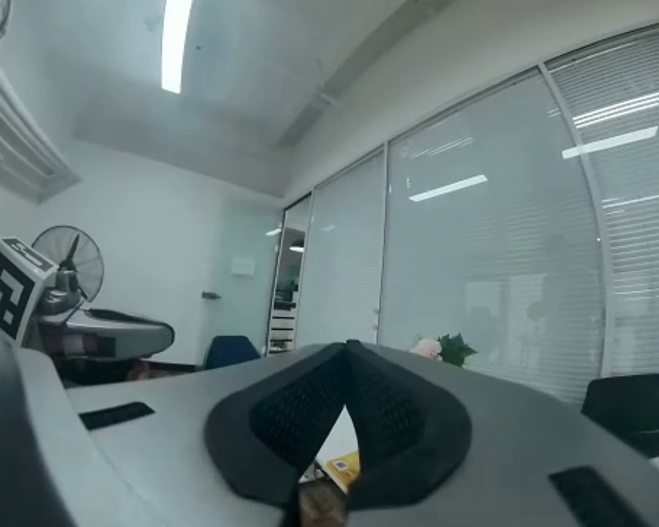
Query: How far away from the viewer does point 426,116 sit? Reply in plain English.
Result: From where the picture was taken, point 426,116 is about 109.9 cm away.
Query: distance camera point 443,157
Reply in plain English.
Result: The z-distance from the camera to point 443,157 is 100.6 cm.
Query: What is the depth value of point 484,94? Reply in plain English.
Result: In this image, the depth of point 484,94 is roughly 78.8 cm.
Query: camera to point 322,103 distance pls
Reply in plain English.
Result: Point 322,103 appears at a camera distance of 213.8 cm.
Query: Point 471,255 or point 336,67: which one is farther away from the camera? Reply in plain English.
Result: Between point 471,255 and point 336,67, the more distant from the lens is point 336,67.
Query: What depth would a depth sensor at the camera report for point 467,133? Reply in plain English.
Result: Point 467,133 has a depth from the camera of 88.8 cm.
